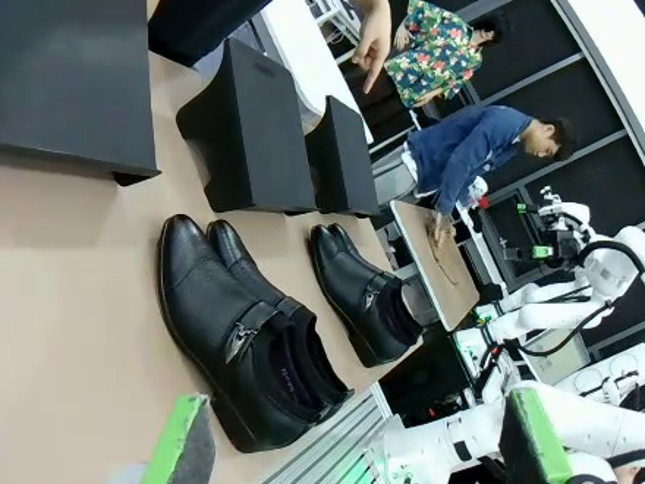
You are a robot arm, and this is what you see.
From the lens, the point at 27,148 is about 0.37 m away.
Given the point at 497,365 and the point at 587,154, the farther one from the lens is the point at 587,154.
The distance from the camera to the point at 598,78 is 4.29 m.
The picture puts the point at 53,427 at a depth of 0.35 m.
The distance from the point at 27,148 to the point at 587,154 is 4.93 m.
